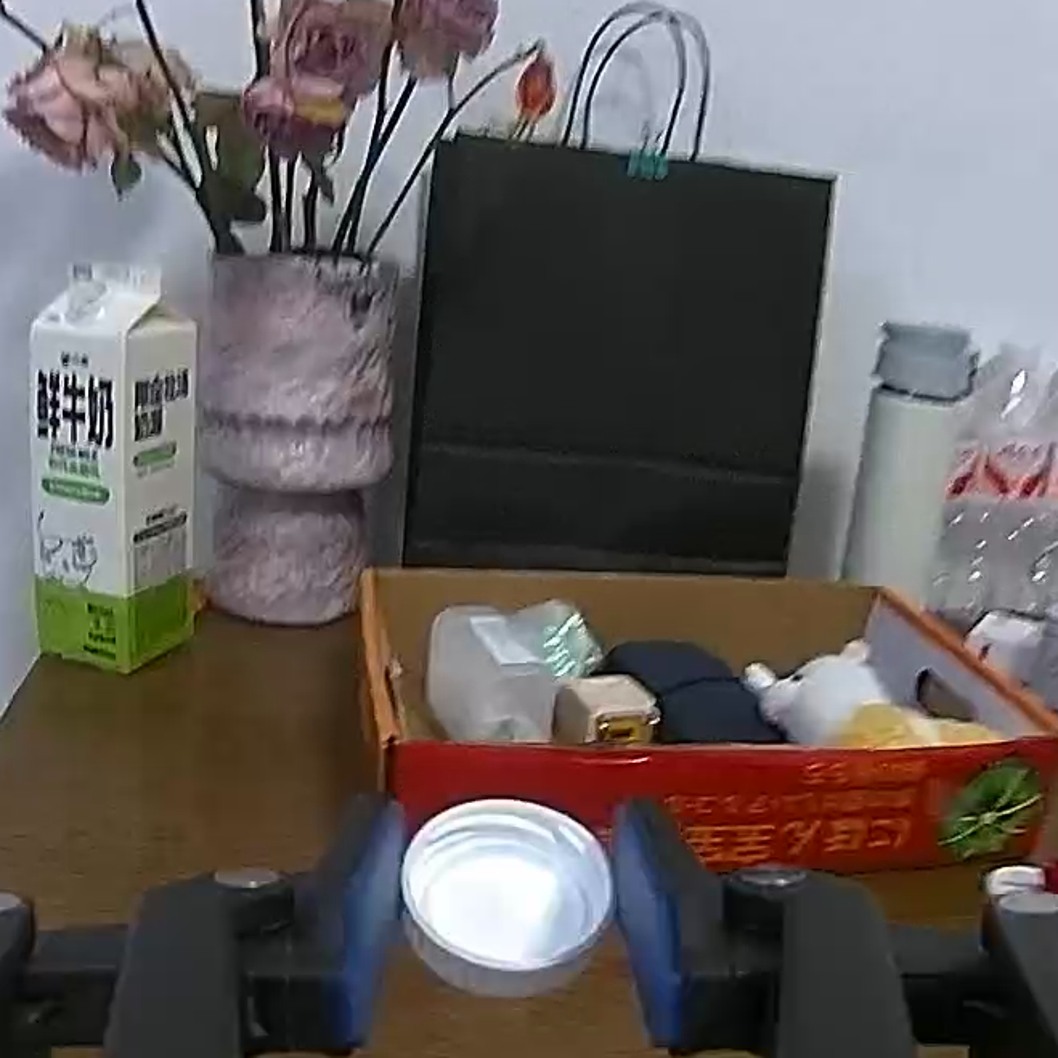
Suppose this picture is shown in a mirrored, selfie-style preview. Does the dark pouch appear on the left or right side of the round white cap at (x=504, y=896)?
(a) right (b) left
(b) left
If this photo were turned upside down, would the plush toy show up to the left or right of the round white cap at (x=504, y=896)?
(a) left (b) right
(a) left
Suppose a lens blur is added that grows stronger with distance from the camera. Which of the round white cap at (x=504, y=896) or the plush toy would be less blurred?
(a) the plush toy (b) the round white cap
(b) the round white cap
